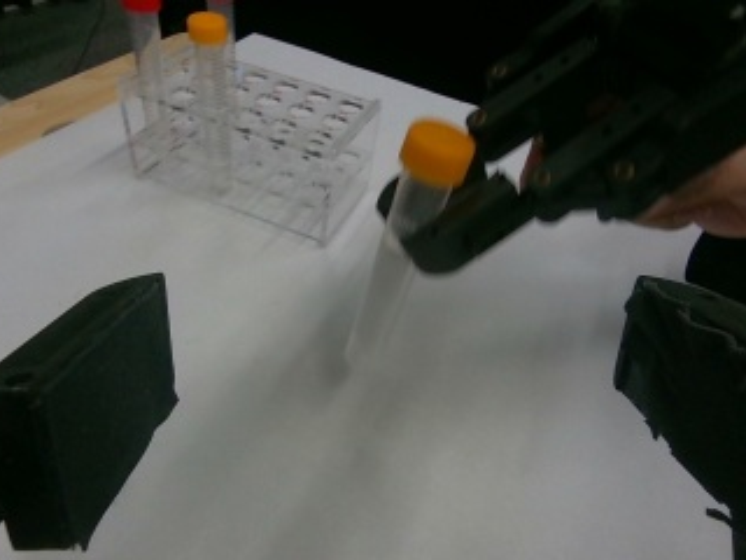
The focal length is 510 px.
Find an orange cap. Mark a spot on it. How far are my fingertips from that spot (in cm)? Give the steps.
Where the fingertips would meet: pixel (390, 314), depth ≈ 11.4 cm
Orange cap: pixel (439, 145), depth ≈ 14.6 cm
Ahead = object depth - fingertip depth = 14.6 - 11.4 = 3.2 cm
Right of the fingertips ≈ 1.7 cm
Down from the fingertips ≈ -4.6 cm
Straight-line distance = √(ahead² + right² + down²) = √(3.2² + 1.7² + (-4.6)²) = 5.9 cm
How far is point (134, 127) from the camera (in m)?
0.343
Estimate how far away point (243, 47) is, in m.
0.549
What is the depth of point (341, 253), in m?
0.340
